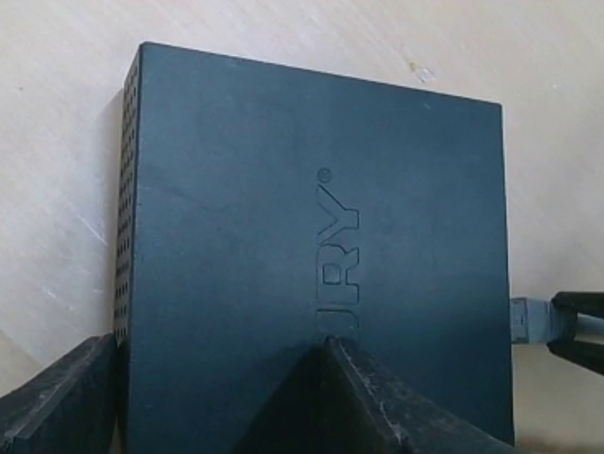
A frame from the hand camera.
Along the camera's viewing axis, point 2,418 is 9.0 centimeters out.
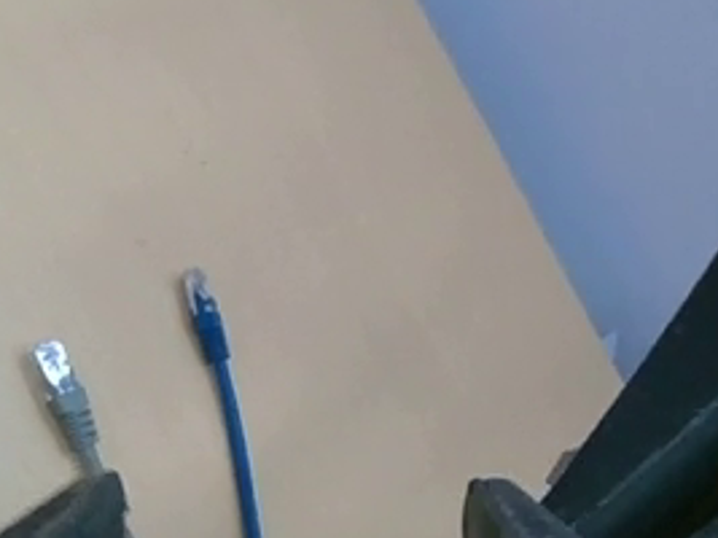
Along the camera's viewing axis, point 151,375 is 44.4 centimeters out.
